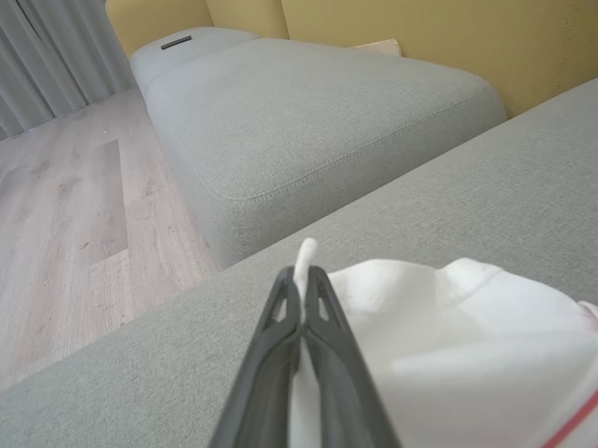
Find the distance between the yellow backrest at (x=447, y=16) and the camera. 69.9 cm
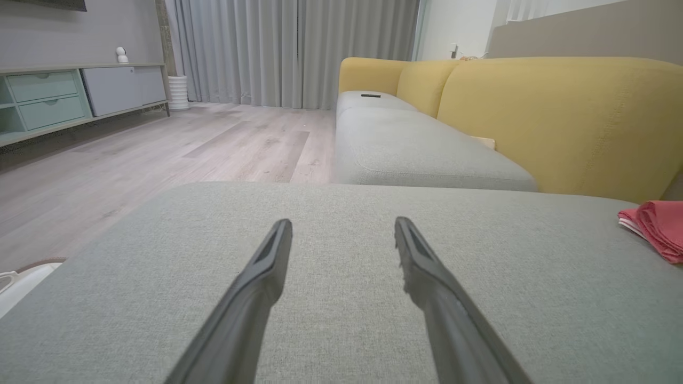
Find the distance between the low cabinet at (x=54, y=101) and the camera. 148.2 cm
